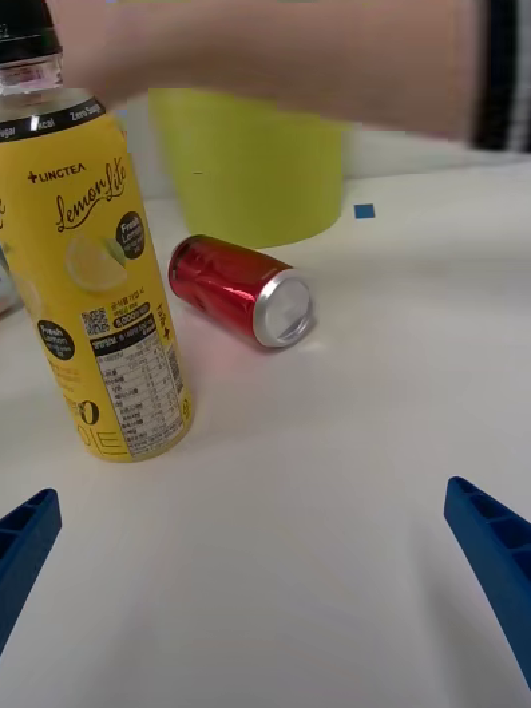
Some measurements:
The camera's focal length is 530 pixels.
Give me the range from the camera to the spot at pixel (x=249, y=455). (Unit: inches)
10.6 in

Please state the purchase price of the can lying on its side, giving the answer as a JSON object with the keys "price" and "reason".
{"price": null, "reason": "The purchase price of the can cannot be determined from the photo."}

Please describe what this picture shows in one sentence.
The picture shows a yellow-labelled Lemon Lite bottle, a red can lying on its side and a yellow-green container on a white surface, with a blurred arm across the top and blue gripper fingers at the lower edges.

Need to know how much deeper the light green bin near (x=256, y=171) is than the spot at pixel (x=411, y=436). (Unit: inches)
6.6 in

